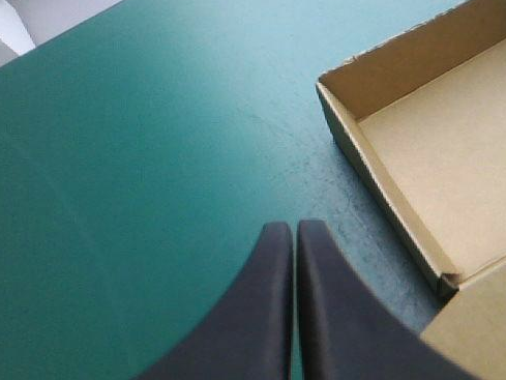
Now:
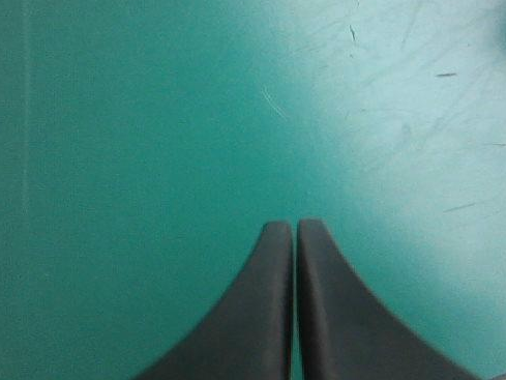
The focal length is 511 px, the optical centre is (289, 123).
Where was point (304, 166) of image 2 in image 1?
out of view
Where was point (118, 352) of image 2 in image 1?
out of view
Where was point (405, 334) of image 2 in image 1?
on the gripper
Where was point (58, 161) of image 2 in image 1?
out of view
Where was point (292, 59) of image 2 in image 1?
out of view
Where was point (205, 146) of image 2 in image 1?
out of view
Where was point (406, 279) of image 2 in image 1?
out of view
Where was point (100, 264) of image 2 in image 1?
out of view
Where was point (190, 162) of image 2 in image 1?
out of view
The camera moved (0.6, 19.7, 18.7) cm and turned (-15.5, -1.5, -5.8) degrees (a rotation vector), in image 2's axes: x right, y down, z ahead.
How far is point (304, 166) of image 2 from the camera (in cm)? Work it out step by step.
In image 1: out of view, so can't triangulate
Depth ≈ 24.8 cm
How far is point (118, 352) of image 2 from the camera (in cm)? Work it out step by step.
In image 1: out of view, so can't triangulate
Depth ≈ 24.2 cm
